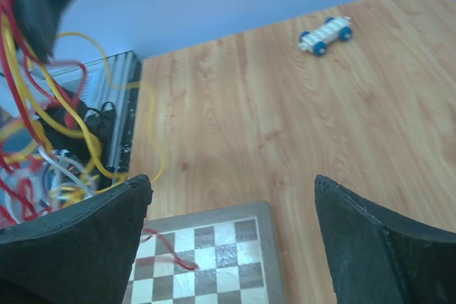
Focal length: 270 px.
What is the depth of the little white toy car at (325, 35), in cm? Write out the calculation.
Actual size ≈ 11.1 cm
Endpoints: (302, 49), (349, 22)
Apparent size = √((349 − 302)² + (49 − 22)²) = 54 px
Depth = focal length × actual size ÷ apparent size = 270 × 11.1 ÷ 54 = 55.5 cm
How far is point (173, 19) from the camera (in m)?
0.67
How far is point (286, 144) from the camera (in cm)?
47.0
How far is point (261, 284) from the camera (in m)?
0.34
